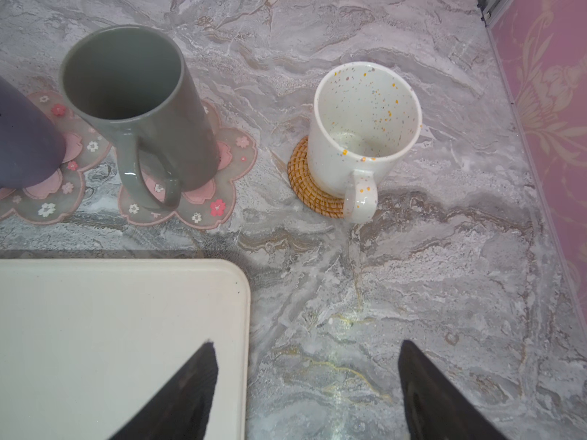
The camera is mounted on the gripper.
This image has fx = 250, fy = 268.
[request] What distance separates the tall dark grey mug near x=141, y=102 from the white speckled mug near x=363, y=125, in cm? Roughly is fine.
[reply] 22
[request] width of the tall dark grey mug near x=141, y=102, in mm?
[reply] 70
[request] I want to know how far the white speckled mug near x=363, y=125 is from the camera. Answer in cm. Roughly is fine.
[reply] 28
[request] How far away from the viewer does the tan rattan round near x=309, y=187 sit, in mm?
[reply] 280
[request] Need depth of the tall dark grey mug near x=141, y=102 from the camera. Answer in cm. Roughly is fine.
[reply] 23
